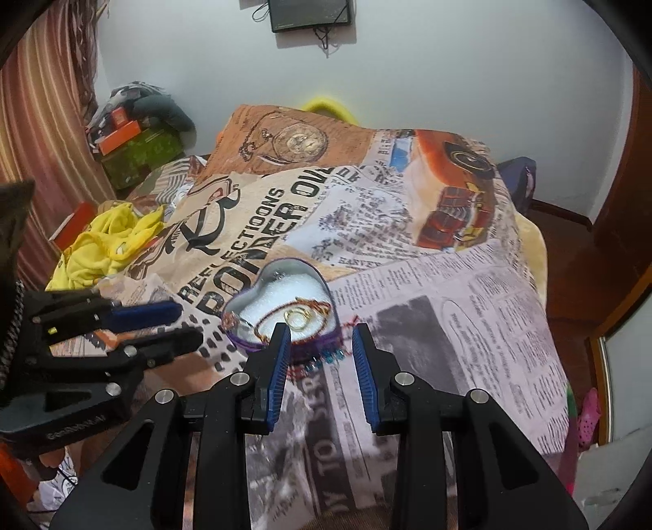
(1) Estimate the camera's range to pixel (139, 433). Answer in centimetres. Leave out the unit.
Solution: 4.8
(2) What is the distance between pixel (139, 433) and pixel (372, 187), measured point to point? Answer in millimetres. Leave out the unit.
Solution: 384
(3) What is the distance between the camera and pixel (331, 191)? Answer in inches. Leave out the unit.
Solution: 13.3
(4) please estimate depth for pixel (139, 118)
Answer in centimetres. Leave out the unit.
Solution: 101.5
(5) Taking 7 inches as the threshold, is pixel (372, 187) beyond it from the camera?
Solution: yes
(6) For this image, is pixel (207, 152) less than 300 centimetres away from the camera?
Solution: yes
